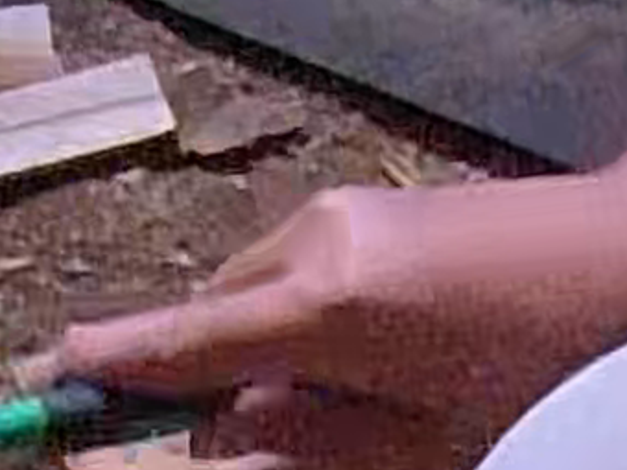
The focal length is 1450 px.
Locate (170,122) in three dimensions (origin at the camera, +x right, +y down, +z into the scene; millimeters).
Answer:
(-50, -40, 516)

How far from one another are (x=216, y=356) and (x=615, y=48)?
10.87 inches

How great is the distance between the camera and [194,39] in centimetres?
55.1

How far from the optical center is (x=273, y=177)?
51.8 centimetres

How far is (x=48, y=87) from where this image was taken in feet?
1.69

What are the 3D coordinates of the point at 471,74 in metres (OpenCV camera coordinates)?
(0.059, -0.062, 0.571)

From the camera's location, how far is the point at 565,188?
40.8 cm

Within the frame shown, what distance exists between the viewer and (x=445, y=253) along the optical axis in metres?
0.38

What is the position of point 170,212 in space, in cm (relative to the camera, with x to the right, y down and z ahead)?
(-4.9, -0.7, 50.0)

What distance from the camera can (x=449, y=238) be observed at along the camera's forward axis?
1.251 feet

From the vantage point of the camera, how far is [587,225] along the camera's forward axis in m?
0.39

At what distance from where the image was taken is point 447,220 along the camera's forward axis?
391 millimetres

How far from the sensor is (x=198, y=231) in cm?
49.7
